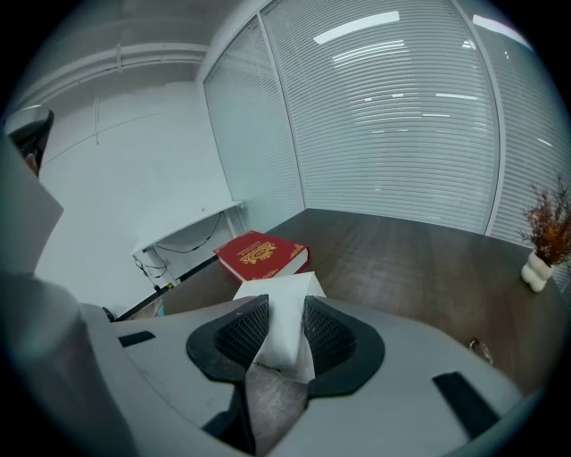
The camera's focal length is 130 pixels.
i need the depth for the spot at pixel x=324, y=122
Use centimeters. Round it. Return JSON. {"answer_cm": 58}
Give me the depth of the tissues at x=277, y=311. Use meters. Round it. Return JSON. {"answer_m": 0.11}
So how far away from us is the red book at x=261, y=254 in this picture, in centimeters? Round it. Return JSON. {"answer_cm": 35}
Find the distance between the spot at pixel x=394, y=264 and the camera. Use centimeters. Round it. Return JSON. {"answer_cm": 28}
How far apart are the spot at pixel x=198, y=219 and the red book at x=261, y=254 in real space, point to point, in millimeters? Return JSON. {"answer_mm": 1139}
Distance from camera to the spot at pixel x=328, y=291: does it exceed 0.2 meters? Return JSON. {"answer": true}
